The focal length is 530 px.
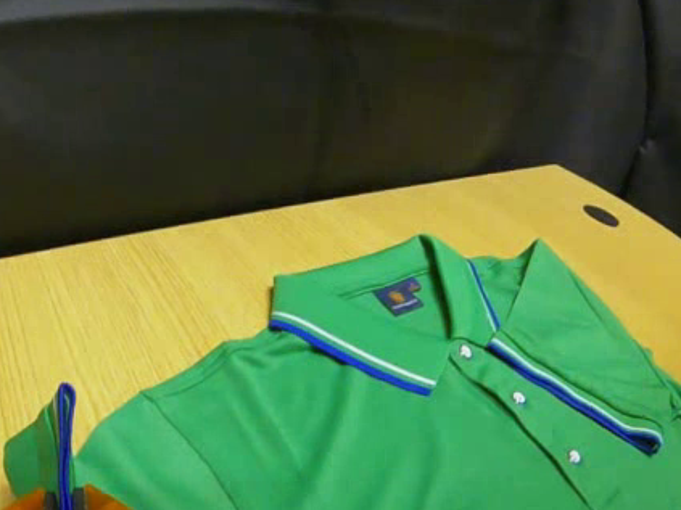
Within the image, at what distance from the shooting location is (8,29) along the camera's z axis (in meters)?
0.232

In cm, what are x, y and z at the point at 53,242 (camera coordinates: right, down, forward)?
(-19.7, -1.2, 31.6)

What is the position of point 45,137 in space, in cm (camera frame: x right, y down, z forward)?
(-17.8, -8.9, 27.8)

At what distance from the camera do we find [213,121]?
1.162 ft

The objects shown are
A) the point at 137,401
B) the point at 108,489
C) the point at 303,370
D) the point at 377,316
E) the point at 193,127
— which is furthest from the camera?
the point at 193,127

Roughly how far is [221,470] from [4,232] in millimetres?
235

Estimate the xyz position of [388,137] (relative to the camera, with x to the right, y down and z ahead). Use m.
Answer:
(0.053, -0.121, 0.482)

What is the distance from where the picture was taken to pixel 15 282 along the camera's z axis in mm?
267

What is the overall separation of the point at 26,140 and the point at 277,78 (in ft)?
0.634

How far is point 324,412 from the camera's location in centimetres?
23.9

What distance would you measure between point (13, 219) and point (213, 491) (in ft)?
0.795

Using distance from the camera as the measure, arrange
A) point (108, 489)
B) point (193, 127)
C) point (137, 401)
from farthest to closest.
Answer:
1. point (193, 127)
2. point (137, 401)
3. point (108, 489)

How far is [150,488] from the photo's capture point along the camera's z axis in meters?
0.174

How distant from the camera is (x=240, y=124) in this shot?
1.217ft

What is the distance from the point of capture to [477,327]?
32.1 cm

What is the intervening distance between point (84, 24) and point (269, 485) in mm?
304

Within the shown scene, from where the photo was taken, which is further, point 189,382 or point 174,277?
point 174,277

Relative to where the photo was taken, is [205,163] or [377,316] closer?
[377,316]

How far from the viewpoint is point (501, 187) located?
1.918ft

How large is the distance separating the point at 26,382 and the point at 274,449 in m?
0.125

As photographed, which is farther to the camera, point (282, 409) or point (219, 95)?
point (219, 95)

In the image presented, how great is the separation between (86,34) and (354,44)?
0.727 ft

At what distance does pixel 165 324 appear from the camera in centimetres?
26.9
